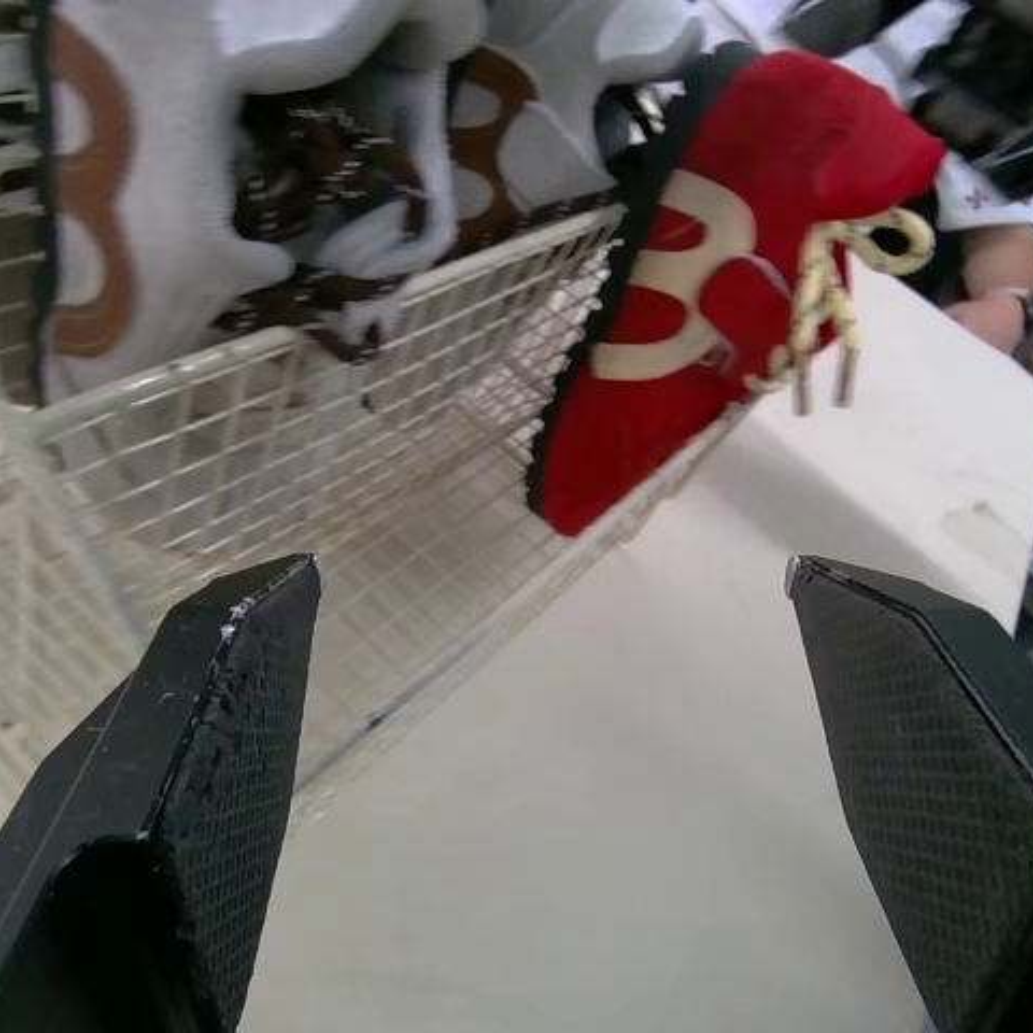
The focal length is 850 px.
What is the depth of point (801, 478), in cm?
46.7
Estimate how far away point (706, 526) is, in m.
0.407
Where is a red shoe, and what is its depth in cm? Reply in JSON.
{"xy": [780, 145], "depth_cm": 22.2}
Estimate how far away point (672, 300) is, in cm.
24.8
